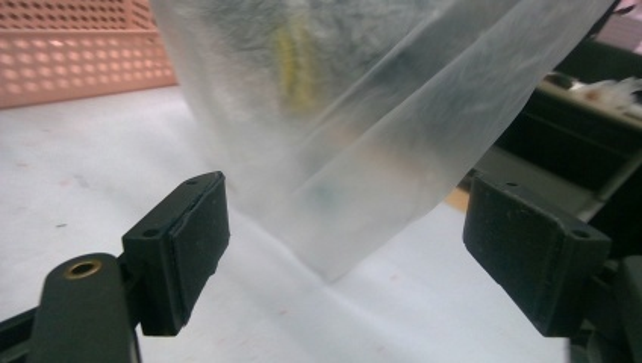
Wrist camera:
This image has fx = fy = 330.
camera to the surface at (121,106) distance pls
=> 0.413 m
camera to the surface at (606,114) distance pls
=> 0.873 m
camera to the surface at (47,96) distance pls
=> 0.372 m
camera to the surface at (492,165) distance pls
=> 1.587 m
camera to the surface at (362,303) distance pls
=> 0.259 m
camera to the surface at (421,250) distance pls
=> 0.329 m
